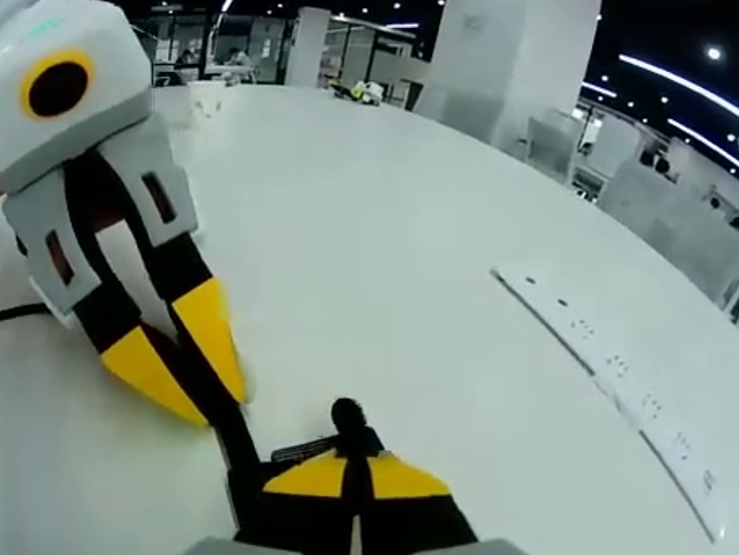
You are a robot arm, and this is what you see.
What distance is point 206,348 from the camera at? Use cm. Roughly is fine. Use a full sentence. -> Point 206,348 lies at roughly 11 cm from the camera.
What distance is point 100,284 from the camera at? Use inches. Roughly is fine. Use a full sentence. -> Seen from the camera, point 100,284 lies at a depth of 4 in.
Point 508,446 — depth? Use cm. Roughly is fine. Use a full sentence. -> Measured from the camera, point 508,446 is 14 cm away.
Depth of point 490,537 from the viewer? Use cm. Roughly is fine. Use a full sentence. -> Along the camera's viewing axis, point 490,537 is 10 cm out.
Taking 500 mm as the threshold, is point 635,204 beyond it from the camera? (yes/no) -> Yes.
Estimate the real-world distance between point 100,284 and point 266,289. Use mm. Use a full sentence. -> Taking depth into account, point 100,284 and point 266,289 are 108 mm apart.
